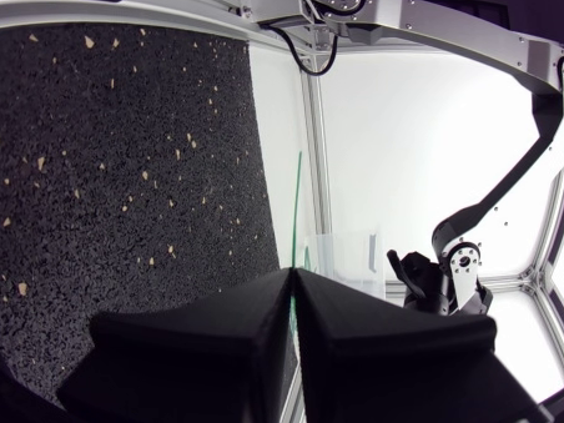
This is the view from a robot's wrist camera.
Which is the far one, the surface at x=261, y=50 or the surface at x=322, y=30? The surface at x=322, y=30
is the surface at x=267, y=287 nearer to camera compared to the surface at x=312, y=225 Yep
Is it more than 200 cm from the camera to the surface at x=396, y=236? Nope
what's the gap in depth from the surface at x=145, y=109 to the surface at x=243, y=43 12.6 cm
How far is the surface at x=396, y=236 to the surface at x=145, y=109? 76.6 cm
